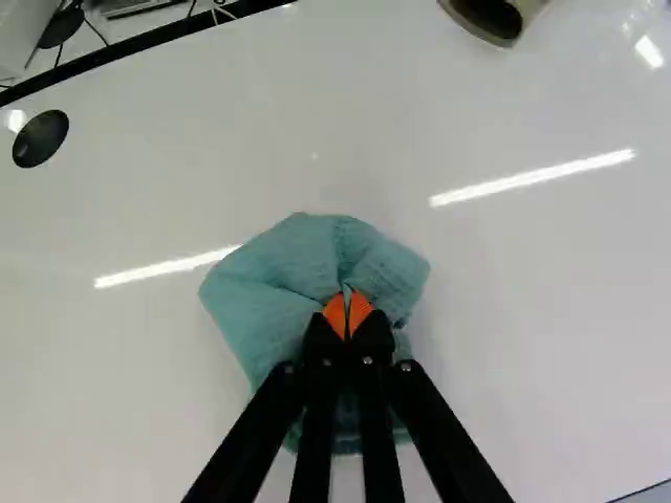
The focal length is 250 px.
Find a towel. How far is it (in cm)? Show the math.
Position in the image: (266, 300)
Edge pixels: (210, 314), (428, 269)
Span in the image = √((428 - 210)² + (314 - 269)²) = 223 px
Physical span ≈ 16.3 cm
Depth = focal length × physical span / span in the image = 250 × 16.3 / 223 = 18.3 cm
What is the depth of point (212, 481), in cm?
8.0
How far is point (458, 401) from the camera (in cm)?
18.4
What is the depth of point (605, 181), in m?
0.214
